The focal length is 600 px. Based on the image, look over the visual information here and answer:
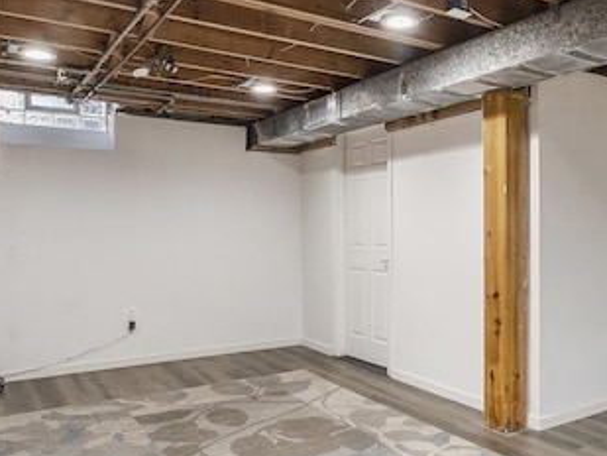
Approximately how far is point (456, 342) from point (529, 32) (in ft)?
7.85

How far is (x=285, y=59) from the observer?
14.7ft

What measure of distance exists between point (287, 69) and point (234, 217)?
2457 millimetres

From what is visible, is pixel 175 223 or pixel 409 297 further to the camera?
pixel 175 223

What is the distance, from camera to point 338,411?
4451 mm

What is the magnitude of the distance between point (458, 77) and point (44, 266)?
433cm

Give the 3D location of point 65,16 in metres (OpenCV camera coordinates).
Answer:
(-1.30, -1.18, 3.72)

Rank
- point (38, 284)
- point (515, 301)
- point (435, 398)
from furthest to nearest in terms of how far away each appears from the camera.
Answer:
point (38, 284) → point (435, 398) → point (515, 301)

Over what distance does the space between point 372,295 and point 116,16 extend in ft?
11.0

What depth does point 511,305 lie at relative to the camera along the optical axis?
3855 millimetres

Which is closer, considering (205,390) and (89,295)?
(205,390)

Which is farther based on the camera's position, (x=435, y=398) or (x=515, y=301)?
(x=435, y=398)

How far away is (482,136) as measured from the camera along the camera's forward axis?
4.28 metres

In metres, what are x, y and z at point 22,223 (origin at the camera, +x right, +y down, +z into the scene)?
(-2.51, -0.03, 6.05)

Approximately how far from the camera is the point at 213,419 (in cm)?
441

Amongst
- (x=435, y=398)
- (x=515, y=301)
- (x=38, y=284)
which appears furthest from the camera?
(x=38, y=284)

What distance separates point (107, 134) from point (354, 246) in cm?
267

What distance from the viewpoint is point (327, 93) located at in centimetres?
546

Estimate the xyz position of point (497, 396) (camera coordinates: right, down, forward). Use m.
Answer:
(1.31, 1.13, 3.86)

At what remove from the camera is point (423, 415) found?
425cm

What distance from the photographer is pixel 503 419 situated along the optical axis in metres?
3.81

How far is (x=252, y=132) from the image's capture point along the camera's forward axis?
22.5 ft

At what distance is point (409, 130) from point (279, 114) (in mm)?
1624
